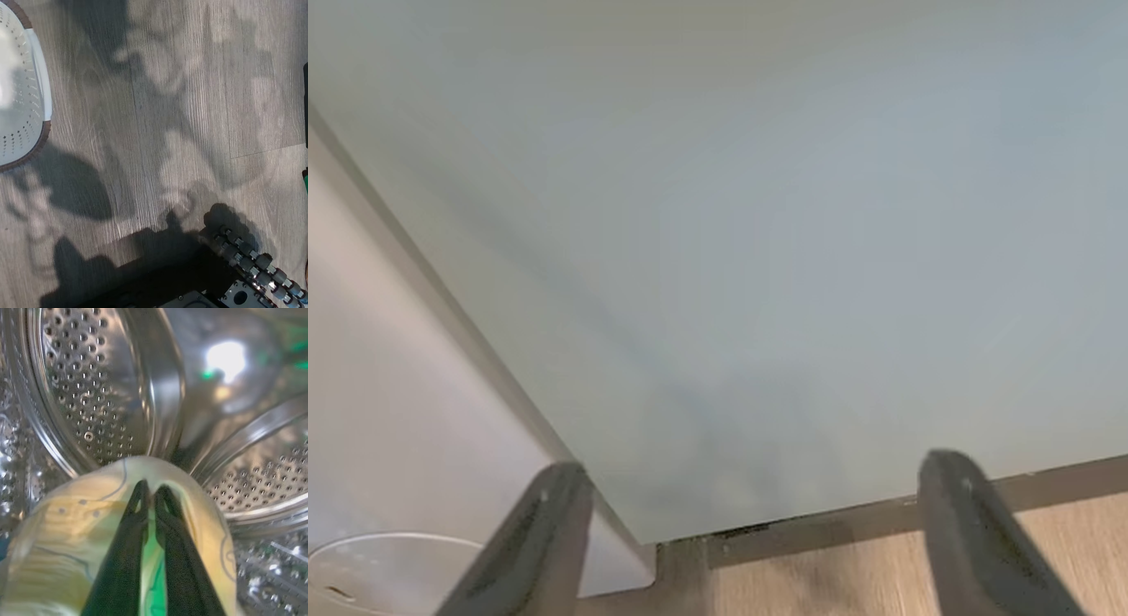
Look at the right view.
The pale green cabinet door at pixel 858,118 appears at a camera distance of 22 centimeters.
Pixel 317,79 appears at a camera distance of 20 centimeters.
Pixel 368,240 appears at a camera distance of 24 centimeters.
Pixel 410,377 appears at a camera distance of 29 centimeters.
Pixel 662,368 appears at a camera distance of 29 centimeters.
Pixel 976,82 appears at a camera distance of 21 centimeters.
